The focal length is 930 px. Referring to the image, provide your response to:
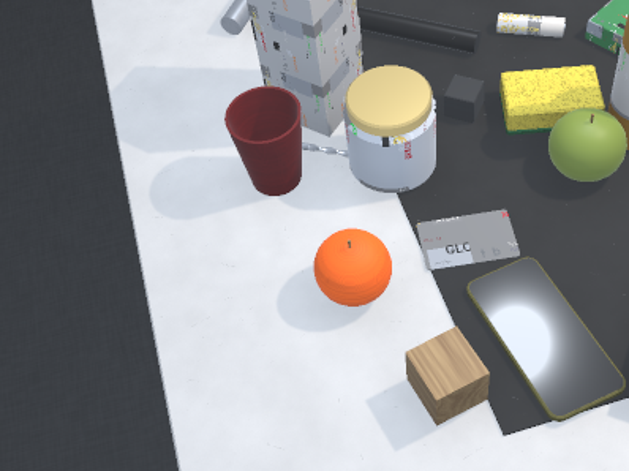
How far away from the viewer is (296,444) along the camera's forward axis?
78.3cm

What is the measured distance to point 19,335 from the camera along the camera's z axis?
1.590 m

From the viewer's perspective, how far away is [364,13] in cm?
103.5

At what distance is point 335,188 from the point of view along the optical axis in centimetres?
93.2

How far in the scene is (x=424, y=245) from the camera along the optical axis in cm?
87.8

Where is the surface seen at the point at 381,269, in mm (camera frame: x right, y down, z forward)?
(58, 29, 813)

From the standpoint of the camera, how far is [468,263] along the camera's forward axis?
0.862m

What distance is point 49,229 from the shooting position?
1716mm

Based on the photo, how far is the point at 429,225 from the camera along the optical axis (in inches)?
35.07

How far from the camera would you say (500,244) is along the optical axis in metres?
0.870
